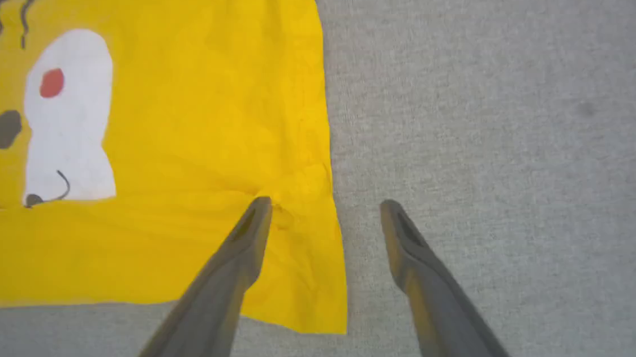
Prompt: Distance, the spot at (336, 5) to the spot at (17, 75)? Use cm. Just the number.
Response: 24.0

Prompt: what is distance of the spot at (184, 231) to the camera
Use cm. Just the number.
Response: 15.8

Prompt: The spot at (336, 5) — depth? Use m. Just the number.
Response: 0.161

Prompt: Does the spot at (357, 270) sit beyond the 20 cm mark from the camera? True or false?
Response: false

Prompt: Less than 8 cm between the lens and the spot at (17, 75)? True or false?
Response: false

